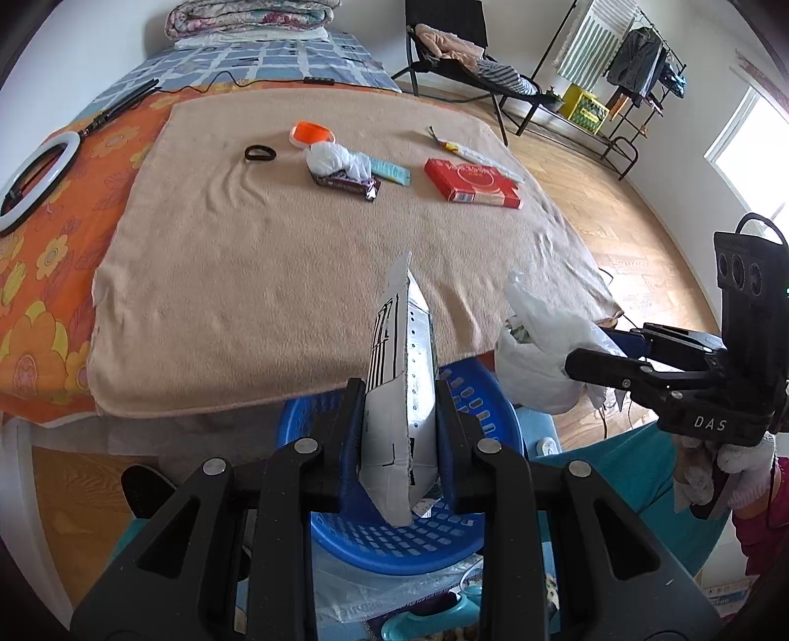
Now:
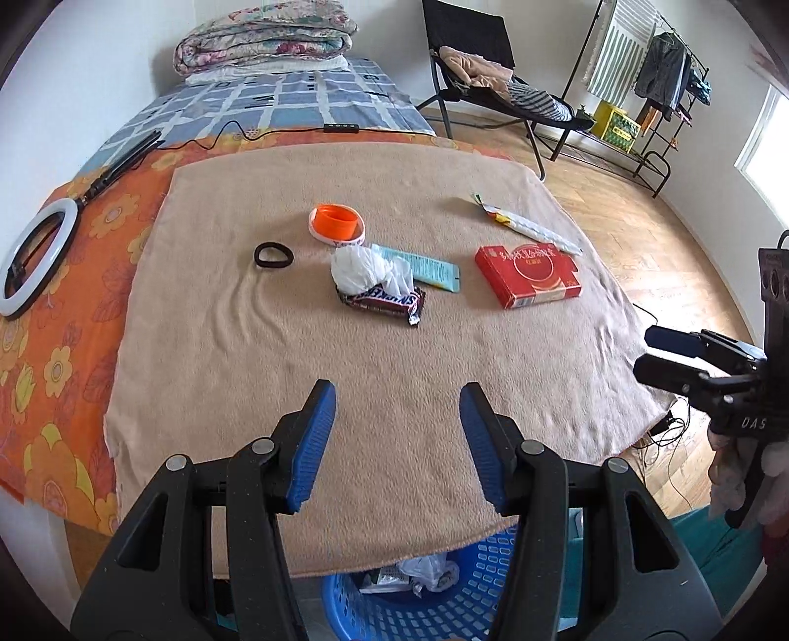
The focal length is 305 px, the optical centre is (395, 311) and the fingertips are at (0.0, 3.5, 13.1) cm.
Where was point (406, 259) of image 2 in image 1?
[366, 156]
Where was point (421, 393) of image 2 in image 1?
[374, 242]
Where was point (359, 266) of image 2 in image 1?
[329, 153]
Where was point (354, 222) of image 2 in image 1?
[327, 133]
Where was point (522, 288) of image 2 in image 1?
[463, 187]
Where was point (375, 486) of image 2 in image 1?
[331, 308]
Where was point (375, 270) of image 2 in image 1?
[341, 157]
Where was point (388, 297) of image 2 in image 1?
[350, 178]
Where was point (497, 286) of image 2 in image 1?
[441, 184]
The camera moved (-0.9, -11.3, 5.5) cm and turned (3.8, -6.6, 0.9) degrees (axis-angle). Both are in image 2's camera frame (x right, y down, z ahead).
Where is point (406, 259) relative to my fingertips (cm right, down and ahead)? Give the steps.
Same point in image 1: (366, 156)
Lens distortion: too large to triangulate
Estimated depth ≈ 30.7 cm
Right of the camera = (x - centre x) × depth / focal length = (406 - 395) × 30.7 / 305 = 1.1 cm
Down from the camera = (y - centre y) × depth / focal length = (259 - 311) × 30.7 / 305 = -5.2 cm
Offset = (right, down, depth) - fingertips = (1.1, -5.2, 30.7) - (0.0, 3.5, 13.1) = (1.1, -8.7, 17.6) cm
Between the fingers? no
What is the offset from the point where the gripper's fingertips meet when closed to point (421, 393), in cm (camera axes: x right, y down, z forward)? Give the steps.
Same point in image 1: (374, 242)
Lens distortion: small
With the camera's turn undone = (374, 242) rotated by (-3.8, 6.6, -0.9) degrees = (408, 263)
Shift in y = 263 - 393 = -130 px
Pixels from centre = 263 - 311 = -48 px
Depth = (focal length × move down - pixels from centre × move ahead) / shift = (305 × (-11.3) - (-48) × 5.5) / (-130) = (-3446.5 - (-264)) / (-130) = -3182.5 / (-130) = 24.5 cm
Right of the camera ≈ 2.2 cm
Down from the camera ≈ 6.8 cm
Offset = (right, down, depth) - fingertips = (2.2, 6.8, 24.5) - (0.0, 3.5, 13.1) = (2.2, 3.3, 11.4) cm
Between the fingers? no
